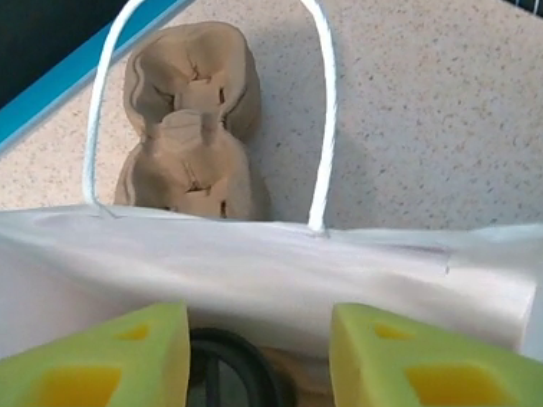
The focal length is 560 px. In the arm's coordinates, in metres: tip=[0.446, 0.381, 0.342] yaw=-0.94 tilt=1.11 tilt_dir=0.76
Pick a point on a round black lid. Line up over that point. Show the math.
Round black lid: pixel (237, 403)
Spot straight below the gripper: below the picture
Gap right in the picture ≈ -0.067 m
Gap up in the picture ≈ 0.028 m
Picture right, in the arm's axes = (cos(yaw), sin(yaw)) = (cos(-0.94), sin(-0.94)) = (0.590, -0.808)
Picture up, in the arm's axes = (-sin(yaw), cos(yaw)) = (0.808, 0.590)
Move = gap right × picture right + gap up × picture up = -0.067 × (0.590, -0.808) + 0.028 × (0.808, 0.590) = (-0.017, 0.071) m
Target = tip + move = (0.446, 0.381) + (-0.017, 0.071) = (0.429, 0.452) m
Length of the move = √((-0.017)² + 0.071²) = 0.073 m
Lined up before moving (within 0.02 m)? 0.073 ≥ 0.02, so no
